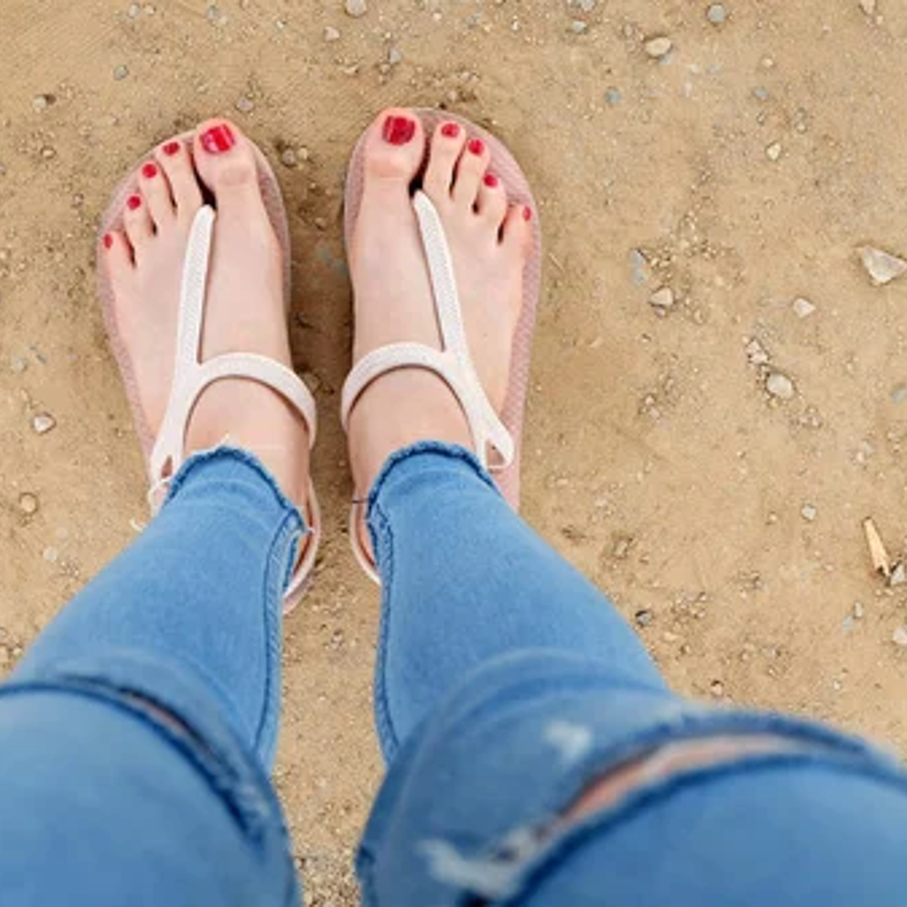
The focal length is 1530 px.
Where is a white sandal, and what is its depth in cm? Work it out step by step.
Pixel: (211, 370)
Edge pixels: (178, 138), (286, 606)
Apparent span = sqrt((286 - 178)**2 + (606 - 138)**2) = 480 px
True span ~ 23.0 cm
Distance = focal length * true span / apparent span = 1530 * 23.0 / 480 = 73.3 cm
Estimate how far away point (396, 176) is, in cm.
73.2
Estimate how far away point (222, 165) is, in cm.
72.9
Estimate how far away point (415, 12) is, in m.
0.720
